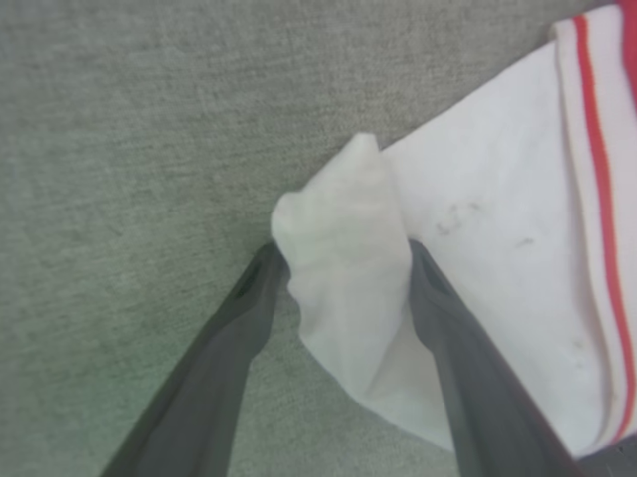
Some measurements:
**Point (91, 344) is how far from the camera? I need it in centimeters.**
Depth: 8.6cm.

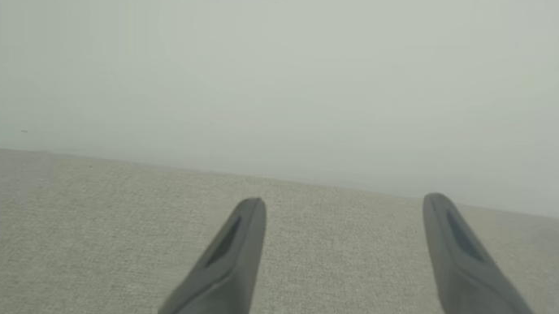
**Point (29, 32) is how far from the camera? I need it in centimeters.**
Depth: 60.1cm.

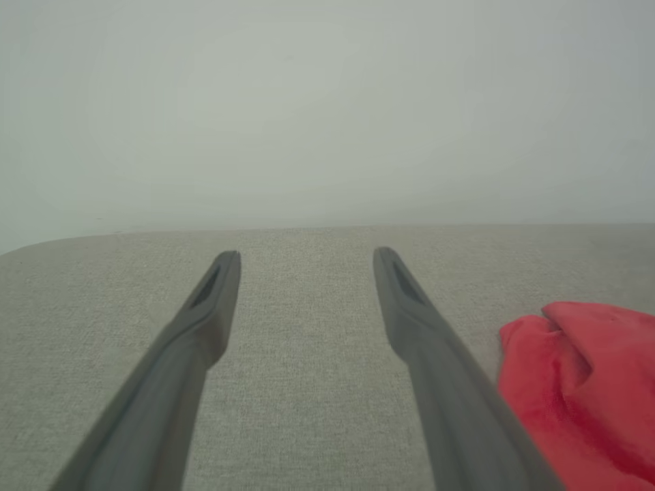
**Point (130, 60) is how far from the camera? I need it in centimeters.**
Depth: 44.2cm.

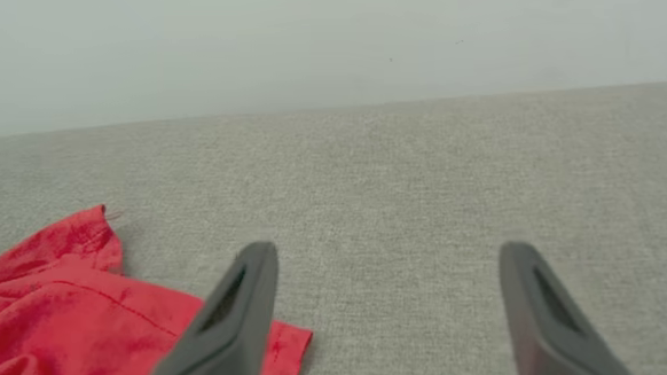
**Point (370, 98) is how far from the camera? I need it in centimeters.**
Depth: 61.7cm.

